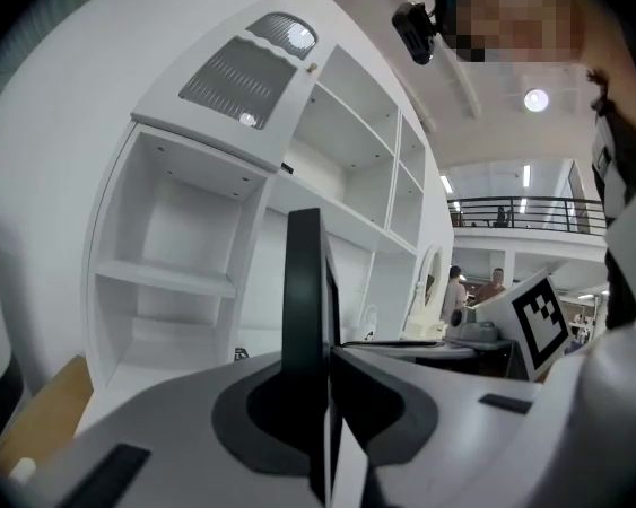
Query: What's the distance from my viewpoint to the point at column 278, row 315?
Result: 0.616 m or so.
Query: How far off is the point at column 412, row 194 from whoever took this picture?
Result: It's roughly 0.758 m from the lens.
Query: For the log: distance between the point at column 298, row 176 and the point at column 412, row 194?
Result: Somewhere around 0.554 m.
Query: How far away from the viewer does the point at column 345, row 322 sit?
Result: Close to 0.830 m.
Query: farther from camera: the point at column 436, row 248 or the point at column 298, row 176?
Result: That's the point at column 436, row 248.
